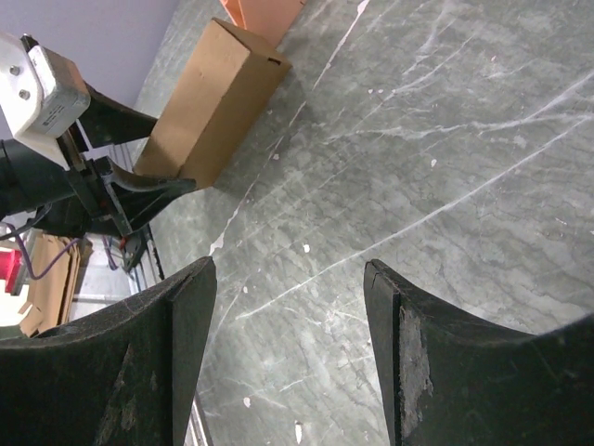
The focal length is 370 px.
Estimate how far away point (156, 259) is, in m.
0.55
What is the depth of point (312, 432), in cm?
28.5
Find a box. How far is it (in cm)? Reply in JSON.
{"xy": [234, 72], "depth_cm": 34.1}
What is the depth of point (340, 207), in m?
0.31
